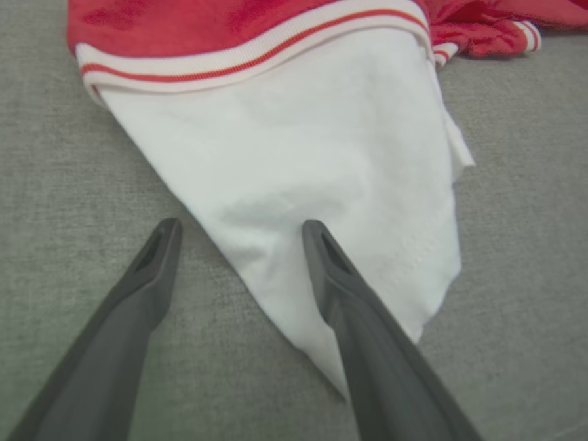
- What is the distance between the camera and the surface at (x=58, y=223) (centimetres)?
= 8.7
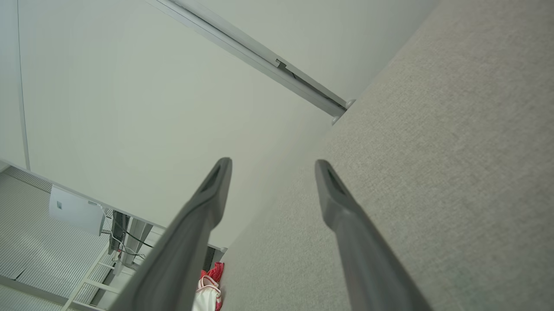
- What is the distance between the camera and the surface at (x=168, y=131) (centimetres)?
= 77.1
